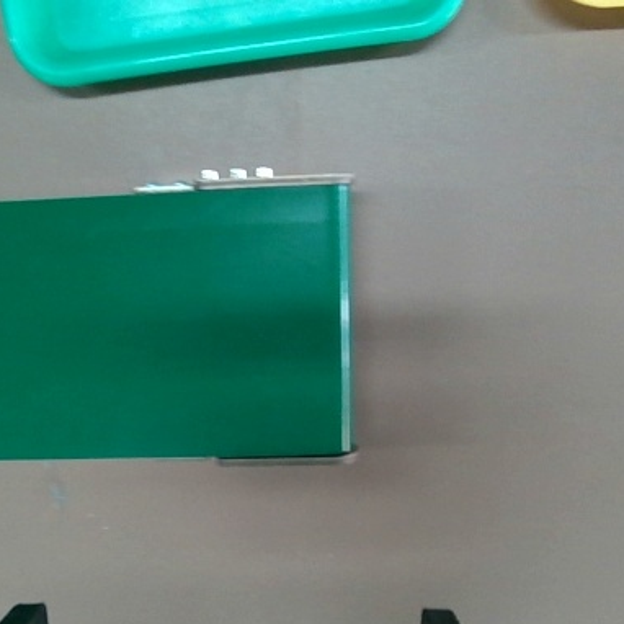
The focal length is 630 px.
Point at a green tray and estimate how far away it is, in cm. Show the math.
Location: (72, 41)
Edge pixels: (10, 43), (389, 43)
Apparent span = 389 - 10 = 379 px
True span ≈ 21.0 cm
Distance from the camera = focal length * true span / apparent span = 630 * 21.0 / 379 = 34.9 cm
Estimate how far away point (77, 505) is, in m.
0.47
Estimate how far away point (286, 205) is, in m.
0.33
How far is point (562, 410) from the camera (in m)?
0.42
